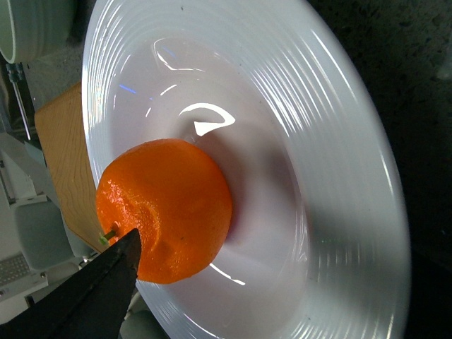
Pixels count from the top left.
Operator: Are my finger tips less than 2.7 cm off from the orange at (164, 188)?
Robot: no
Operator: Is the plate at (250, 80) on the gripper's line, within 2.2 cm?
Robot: no
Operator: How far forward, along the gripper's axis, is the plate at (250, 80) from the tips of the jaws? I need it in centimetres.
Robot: approximately 1.6 cm
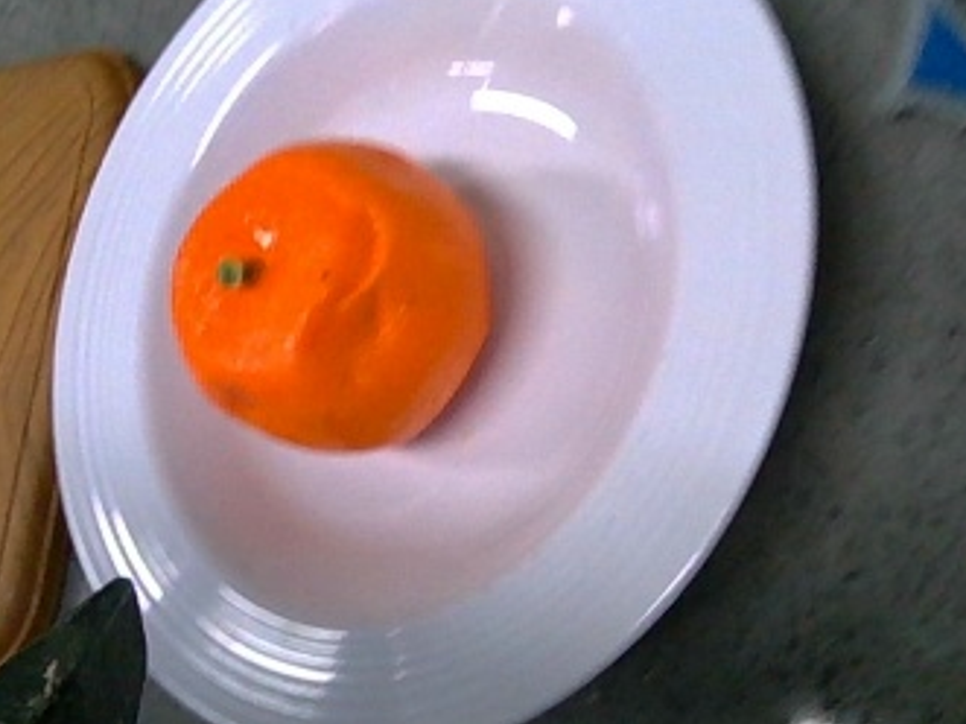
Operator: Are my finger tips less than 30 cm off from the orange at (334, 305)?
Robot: yes
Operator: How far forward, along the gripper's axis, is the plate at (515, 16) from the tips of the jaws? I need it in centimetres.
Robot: approximately 21.4 cm
